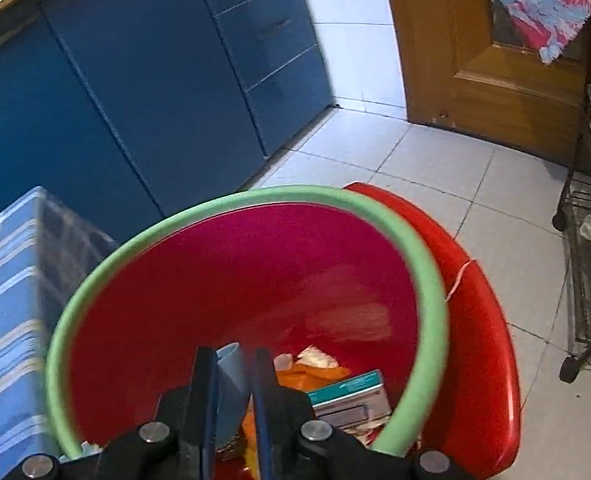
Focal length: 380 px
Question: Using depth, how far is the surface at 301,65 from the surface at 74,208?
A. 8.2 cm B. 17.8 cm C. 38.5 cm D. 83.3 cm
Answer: D. 83.3 cm

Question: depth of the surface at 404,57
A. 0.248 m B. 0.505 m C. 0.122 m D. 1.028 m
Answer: D. 1.028 m

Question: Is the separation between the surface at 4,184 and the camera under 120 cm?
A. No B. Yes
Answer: B. Yes

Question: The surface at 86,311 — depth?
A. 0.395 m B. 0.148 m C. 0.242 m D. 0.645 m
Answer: C. 0.242 m

